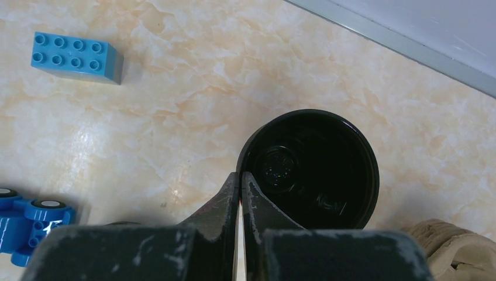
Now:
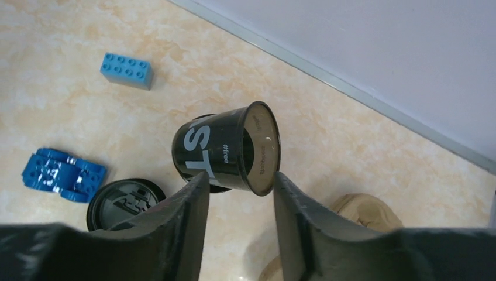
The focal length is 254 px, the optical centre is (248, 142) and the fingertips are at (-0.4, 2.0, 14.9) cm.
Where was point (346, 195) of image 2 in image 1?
[430, 225]
